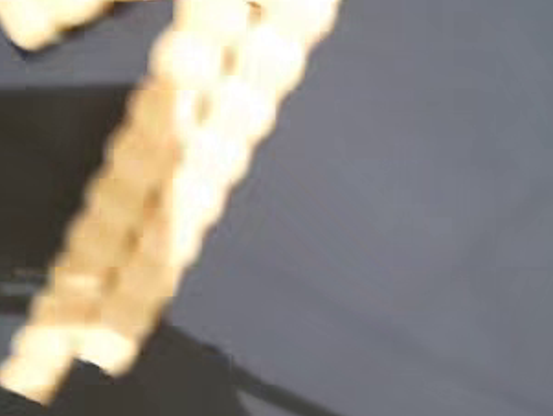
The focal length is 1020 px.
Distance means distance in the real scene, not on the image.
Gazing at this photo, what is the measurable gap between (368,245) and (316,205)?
0.50 inches

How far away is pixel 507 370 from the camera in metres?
0.199

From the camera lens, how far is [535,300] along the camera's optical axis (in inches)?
7.59

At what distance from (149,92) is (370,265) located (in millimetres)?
55

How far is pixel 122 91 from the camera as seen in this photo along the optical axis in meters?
0.190

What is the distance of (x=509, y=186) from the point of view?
0.187 metres

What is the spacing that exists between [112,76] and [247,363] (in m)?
0.067

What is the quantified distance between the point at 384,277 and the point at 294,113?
0.037 meters

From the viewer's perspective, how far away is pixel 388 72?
185 mm

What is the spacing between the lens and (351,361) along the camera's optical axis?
206 mm

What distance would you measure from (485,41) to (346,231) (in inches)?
1.82

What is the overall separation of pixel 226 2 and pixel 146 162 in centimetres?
3.5

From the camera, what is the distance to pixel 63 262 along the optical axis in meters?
0.204

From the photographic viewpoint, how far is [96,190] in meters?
0.196

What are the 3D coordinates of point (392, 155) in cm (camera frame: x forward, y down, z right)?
(19.0, -1.0, 2.2)

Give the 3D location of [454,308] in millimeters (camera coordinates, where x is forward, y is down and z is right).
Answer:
(197, 20, 35)

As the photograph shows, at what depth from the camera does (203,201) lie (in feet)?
0.642

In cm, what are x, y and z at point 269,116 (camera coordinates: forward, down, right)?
(19.2, -1.7, -0.1)
